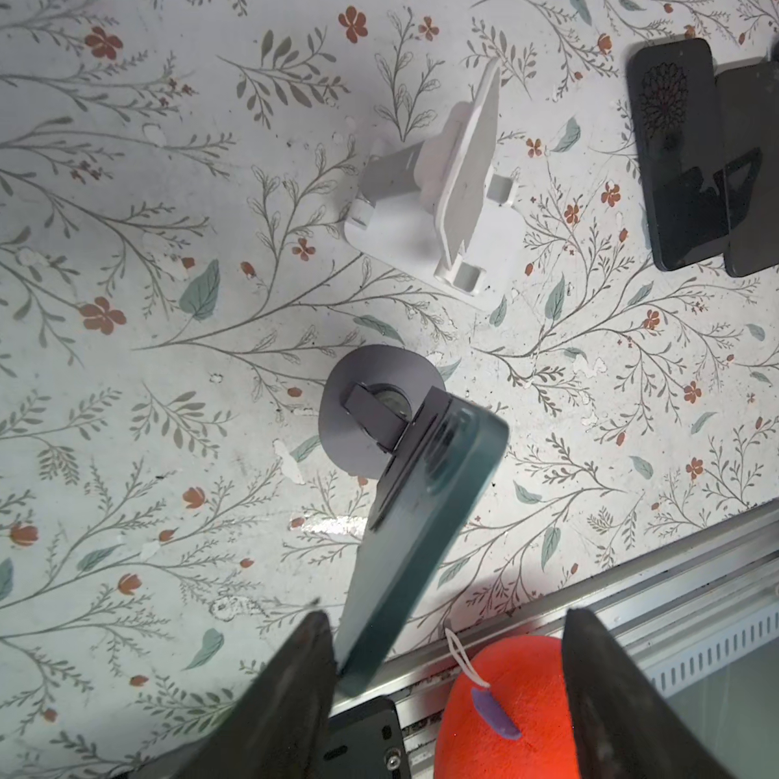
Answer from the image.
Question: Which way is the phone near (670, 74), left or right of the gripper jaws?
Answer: right

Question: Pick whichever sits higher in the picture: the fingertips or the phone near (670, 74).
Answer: the phone near (670, 74)

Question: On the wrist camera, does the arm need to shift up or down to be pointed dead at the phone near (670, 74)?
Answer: up

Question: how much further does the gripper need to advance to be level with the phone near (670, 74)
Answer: about 31.1 cm

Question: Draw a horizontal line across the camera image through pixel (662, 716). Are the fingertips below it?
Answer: no

